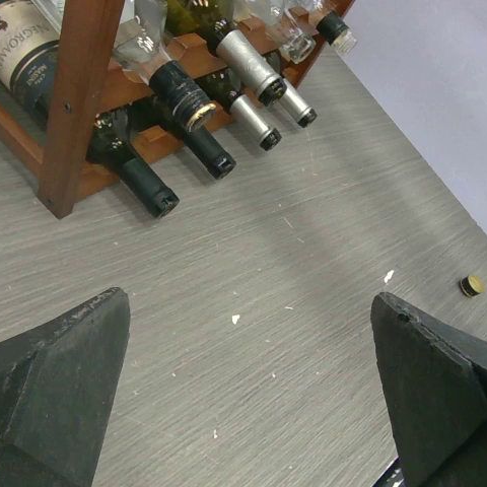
Does the TCP fall short of the rack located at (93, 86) after 27 centimetres along its heading?
1. No 2. Yes
Answer: 1
Determine the axial distance between the fingertips and the bottle located at (7, 30).
1. 18.3 centimetres 2. 29.8 centimetres 3. 48.4 centimetres
Answer: 2
Exercise: find the lateral displacement from the fingertips to the rack.
1. 10.3 centimetres right 2. 10.3 centimetres left
Answer: 2
Please say whether the bottle located at (7, 30) lies to the right of the robot's hand.
1. Yes 2. No
Answer: 2
